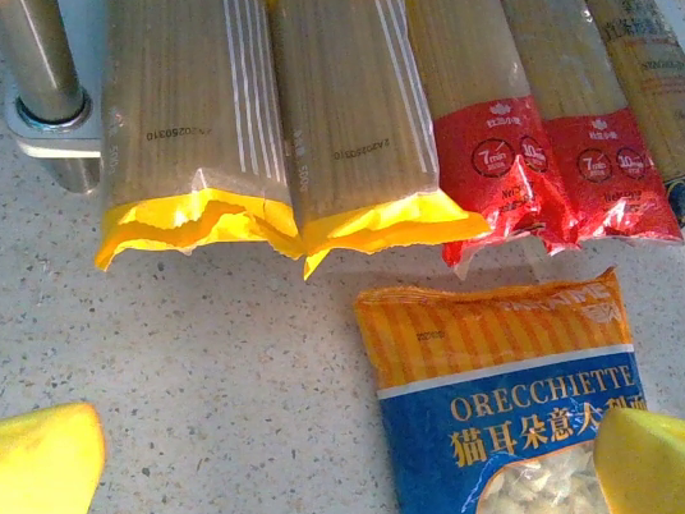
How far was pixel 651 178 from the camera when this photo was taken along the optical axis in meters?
0.285

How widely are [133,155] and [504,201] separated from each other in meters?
0.171

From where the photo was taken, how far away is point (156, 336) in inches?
10.34

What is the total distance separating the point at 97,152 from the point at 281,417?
6.41 inches

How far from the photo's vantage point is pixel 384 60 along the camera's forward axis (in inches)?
9.54

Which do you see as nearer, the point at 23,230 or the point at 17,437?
the point at 17,437

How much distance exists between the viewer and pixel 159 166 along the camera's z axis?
0.195 metres

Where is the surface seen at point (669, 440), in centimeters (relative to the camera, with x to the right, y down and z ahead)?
(4.9, 2.8, 7.5)

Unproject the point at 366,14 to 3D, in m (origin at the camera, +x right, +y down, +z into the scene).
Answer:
(0.012, -0.125, 0.254)

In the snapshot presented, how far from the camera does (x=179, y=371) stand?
0.260 m

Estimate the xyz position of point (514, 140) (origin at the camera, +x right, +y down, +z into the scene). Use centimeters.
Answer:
(8.6, -5.8, 24.7)

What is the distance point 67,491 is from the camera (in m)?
0.084

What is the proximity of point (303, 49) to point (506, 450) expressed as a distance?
0.225 meters

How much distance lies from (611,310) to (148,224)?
268 mm

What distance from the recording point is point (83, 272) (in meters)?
0.263

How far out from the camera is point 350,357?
0.292m

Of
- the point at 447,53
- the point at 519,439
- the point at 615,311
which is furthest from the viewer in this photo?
the point at 615,311

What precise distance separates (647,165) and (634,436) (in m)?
0.258

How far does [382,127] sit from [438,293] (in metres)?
0.110

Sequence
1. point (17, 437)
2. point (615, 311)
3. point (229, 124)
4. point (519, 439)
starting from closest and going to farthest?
point (17, 437) → point (229, 124) → point (519, 439) → point (615, 311)

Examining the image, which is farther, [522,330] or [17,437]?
[522,330]

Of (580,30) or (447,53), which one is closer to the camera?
(447,53)

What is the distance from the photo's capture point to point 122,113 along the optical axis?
20.6 centimetres
